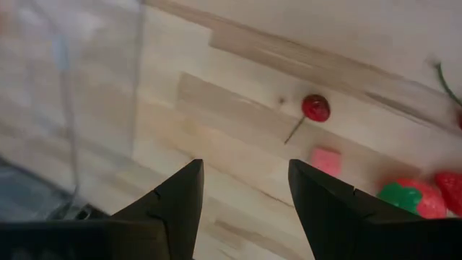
If y coordinates were measured upward from the bottom edge of the photo, which of the cherry seen at [316, 108] or the small pink cube seen at [326, 159] would have the larger y? Format: JSON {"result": "the cherry"}
Which sideways direction, right or left, would not bring the gripper nearer to the strawberry seen at [414, 198] as the camera sees it? Format: JSON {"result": "left"}
If every pixel's x is replaced by image width minus x, does the strawberry seen at [414, 198] then sit to the right or left of the cherry seen at [316, 108]? Format: JSON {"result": "left"}
Would nudging the small pink cube seen at [326, 159] a little to the right in the camera's view make the gap between the small pink cube seen at [326, 159] and the gripper smaller or larger? Format: JSON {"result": "larger"}
